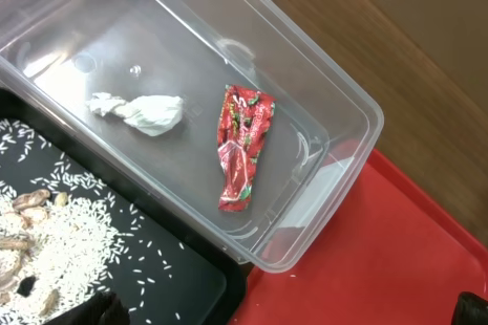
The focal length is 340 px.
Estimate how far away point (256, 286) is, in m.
0.339
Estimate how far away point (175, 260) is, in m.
0.316
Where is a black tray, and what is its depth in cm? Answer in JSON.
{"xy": [202, 294], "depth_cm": 31.8}
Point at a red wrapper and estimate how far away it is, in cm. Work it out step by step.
Location: (249, 106)
Endpoints: (217, 145), (258, 154)
Size in the image = sqrt((258 - 217)**2 + (154 - 145)**2) = 42 px
Actual size ~ 4.2 cm
Depth = focal length * actual size / size in the image = 340 * 4.2 / 42 = 34.0 cm
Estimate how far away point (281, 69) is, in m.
0.355
